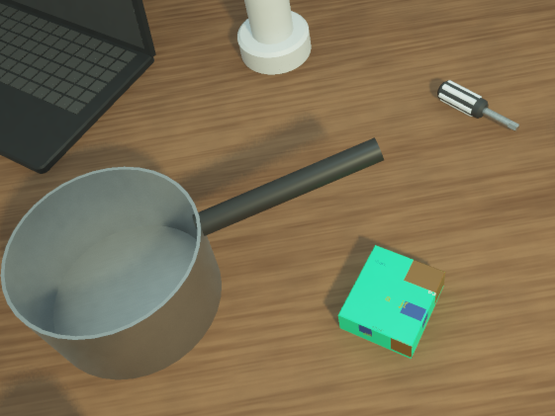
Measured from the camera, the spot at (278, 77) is 797 mm away.
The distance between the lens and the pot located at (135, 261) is 671 mm.
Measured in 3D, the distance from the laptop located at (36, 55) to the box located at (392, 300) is 565 mm.
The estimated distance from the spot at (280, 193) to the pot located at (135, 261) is 189 mm.
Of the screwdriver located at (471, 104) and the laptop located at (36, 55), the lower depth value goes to the screwdriver.
